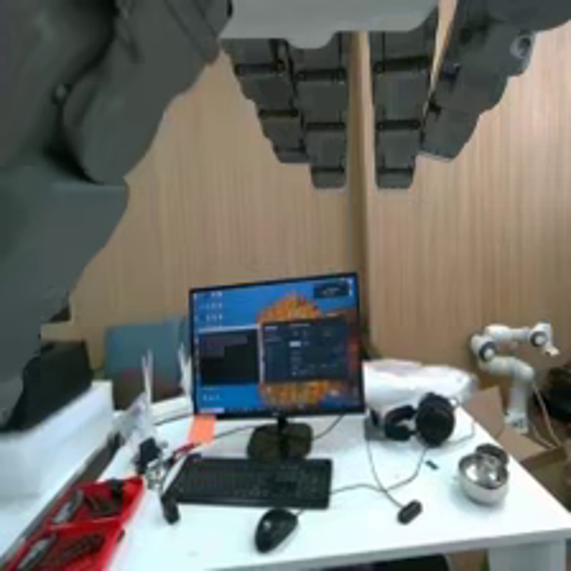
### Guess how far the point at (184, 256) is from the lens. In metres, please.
Maybe 2.754 m.

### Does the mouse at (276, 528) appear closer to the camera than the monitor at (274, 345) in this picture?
yes

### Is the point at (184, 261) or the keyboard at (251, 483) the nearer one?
That would be the keyboard at (251, 483).

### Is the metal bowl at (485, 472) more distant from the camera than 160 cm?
no

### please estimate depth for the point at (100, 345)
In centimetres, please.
About 278.2 cm from the camera.

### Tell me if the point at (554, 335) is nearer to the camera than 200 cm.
no

